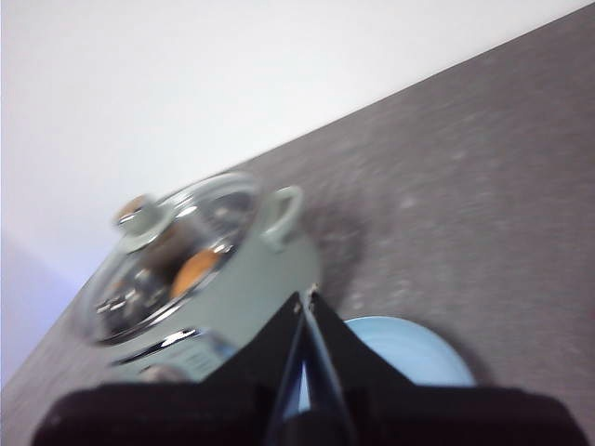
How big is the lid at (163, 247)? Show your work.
True size ≈ 22.0 cm
Edges: (88, 338), (225, 174)
Size in the image = √((225 − 88)² + (338 − 174)²) = 214 px
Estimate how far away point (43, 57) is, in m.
0.843
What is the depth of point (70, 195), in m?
1.088
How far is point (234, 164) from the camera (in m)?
0.957
